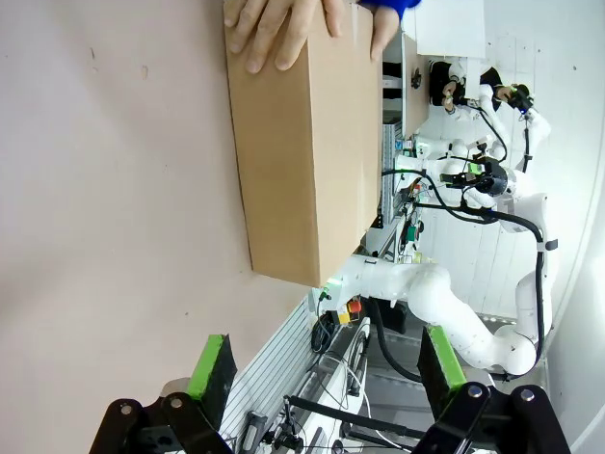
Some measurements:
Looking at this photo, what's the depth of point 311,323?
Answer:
~106.5 cm
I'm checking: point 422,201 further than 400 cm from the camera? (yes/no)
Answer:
no
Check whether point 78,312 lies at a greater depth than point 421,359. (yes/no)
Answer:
yes
